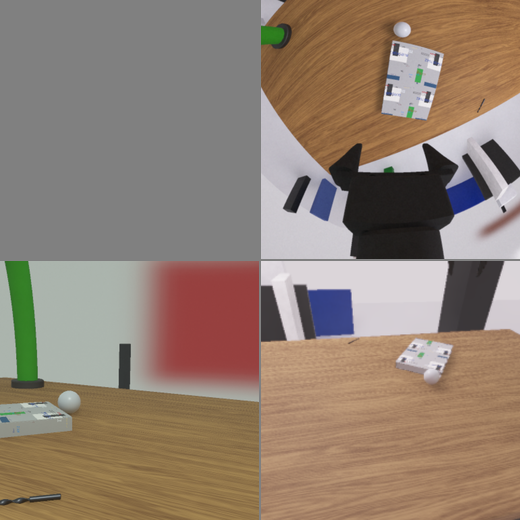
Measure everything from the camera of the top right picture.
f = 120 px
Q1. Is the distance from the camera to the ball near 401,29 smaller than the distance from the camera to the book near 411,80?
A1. Yes

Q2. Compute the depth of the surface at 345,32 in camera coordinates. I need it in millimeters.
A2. ~244 millimeters

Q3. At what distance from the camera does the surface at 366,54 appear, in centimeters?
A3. ~28 centimeters

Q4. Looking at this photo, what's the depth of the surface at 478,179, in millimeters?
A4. ~1348 millimeters

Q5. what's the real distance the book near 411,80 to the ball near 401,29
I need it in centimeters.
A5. ~14 centimeters

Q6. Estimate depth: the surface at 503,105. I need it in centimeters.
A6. ~136 centimeters

